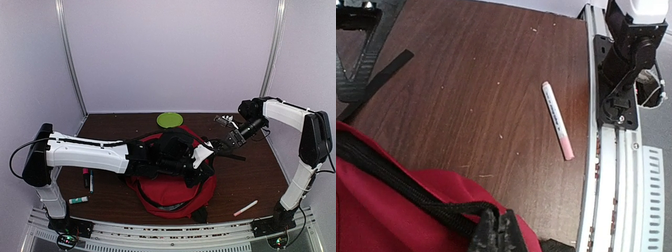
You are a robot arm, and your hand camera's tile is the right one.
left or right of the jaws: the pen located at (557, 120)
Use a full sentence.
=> Compared with the jaws, the pen located at (557, 120) is off to the right.
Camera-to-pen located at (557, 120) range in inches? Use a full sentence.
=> From the viewpoint of this photo, the pen located at (557, 120) is 12.7 inches away.
